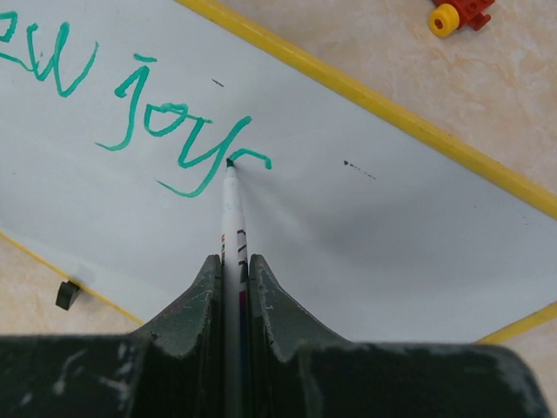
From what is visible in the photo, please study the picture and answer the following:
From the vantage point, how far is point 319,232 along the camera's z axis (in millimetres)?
186

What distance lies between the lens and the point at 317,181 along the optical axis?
0.553ft

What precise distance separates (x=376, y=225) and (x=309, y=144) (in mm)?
48

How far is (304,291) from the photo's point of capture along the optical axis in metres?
0.218

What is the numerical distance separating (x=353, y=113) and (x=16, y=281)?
365mm

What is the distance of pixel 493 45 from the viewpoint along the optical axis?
1.294ft

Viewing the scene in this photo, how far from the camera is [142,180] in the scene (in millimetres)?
211

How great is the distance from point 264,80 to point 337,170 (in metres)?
0.048

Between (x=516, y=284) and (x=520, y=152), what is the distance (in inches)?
11.02

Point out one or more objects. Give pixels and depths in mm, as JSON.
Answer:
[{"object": "marker", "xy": [233, 210], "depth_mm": 158}]

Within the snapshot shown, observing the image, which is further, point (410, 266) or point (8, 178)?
point (8, 178)

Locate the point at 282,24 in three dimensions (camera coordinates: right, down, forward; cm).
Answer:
(0.3, -18.6, 38.0)

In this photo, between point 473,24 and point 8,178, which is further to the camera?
point 473,24

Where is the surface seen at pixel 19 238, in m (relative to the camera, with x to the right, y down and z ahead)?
(-0.222, 0.025, 0.304)

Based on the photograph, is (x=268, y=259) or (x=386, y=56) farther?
(x=386, y=56)

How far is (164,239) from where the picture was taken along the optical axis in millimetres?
239

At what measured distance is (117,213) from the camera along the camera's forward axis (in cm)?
24.0

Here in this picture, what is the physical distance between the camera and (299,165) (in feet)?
0.547
